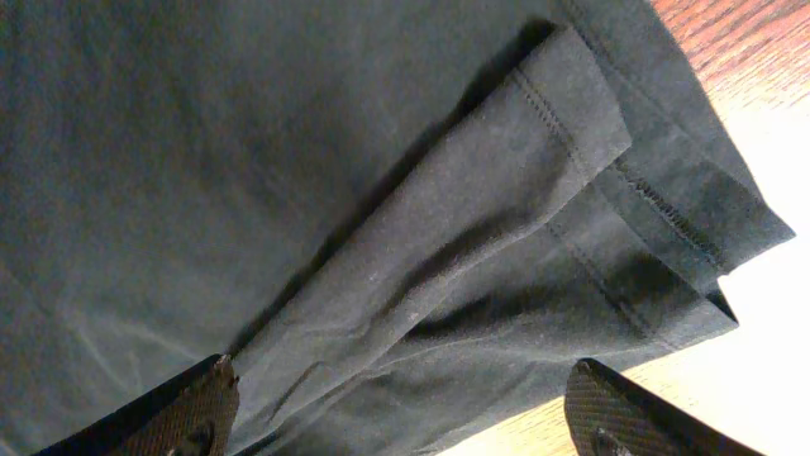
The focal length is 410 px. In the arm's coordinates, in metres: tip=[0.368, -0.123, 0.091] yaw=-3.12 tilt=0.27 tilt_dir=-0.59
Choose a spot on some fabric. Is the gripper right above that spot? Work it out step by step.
Fabric: at (409, 198)
Spot straight below the gripper: (448, 252)
Gap right in the picture ≈ -0.018 m
Gap up in the picture ≈ 0.022 m
Picture right, in the arm's axes = (cos(yaw), sin(yaw)) = (cos(-3.12), sin(-3.12)) = (-1.000, -0.022)
Picture up, in the arm's axes = (-sin(yaw), cos(yaw)) = (0.022, -1.000)
Move = gap right × picture right + gap up × picture up = -0.018 × (-1.000, -0.022) + 0.022 × (0.022, -1.000) = (0.018, -0.022) m
New position = tip + move = (0.368, -0.123) + (0.018, -0.022) = (0.386, -0.145) m
Distance to move = √(0.018² + (-0.022)²) = 0.028 m
Lined up (within 0.02 m)? 0.028 ≥ 0.02, so no
